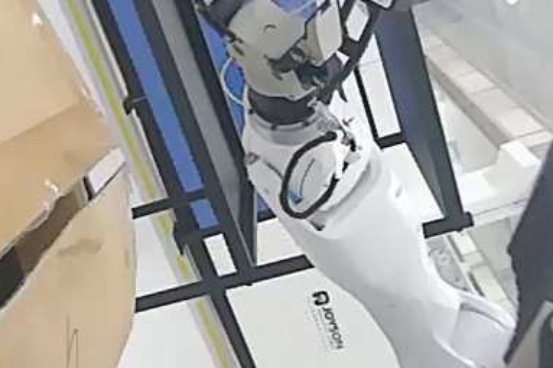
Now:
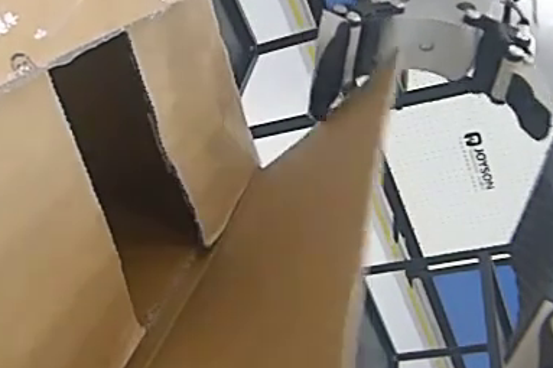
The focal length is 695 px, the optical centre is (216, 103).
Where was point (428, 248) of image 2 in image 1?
out of view
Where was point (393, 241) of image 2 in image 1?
out of view
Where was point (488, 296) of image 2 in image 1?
out of view
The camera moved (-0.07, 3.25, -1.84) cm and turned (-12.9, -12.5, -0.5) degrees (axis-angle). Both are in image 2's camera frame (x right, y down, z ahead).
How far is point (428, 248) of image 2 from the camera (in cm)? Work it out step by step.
Same point in image 1: out of view, so can't triangulate
Estimated depth ≈ 363.8 cm
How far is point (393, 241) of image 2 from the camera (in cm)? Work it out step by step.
Same point in image 1: out of view, so can't triangulate
Estimated depth ≈ 366.4 cm
